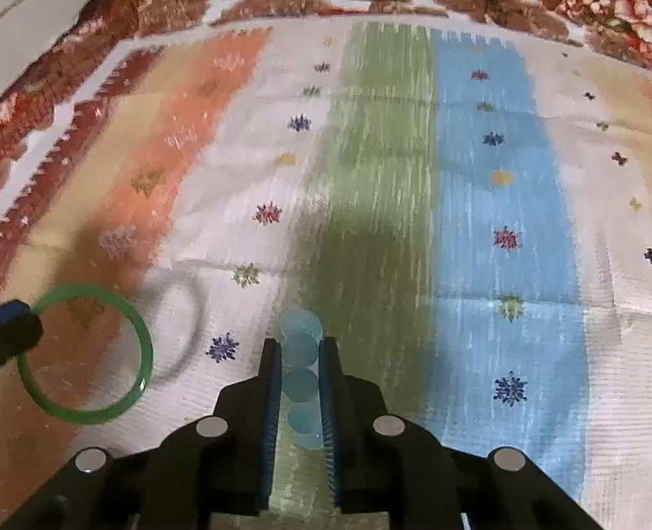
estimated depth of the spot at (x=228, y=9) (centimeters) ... 57
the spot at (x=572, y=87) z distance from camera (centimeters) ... 38
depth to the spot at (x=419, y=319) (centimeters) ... 26
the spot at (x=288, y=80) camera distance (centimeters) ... 42
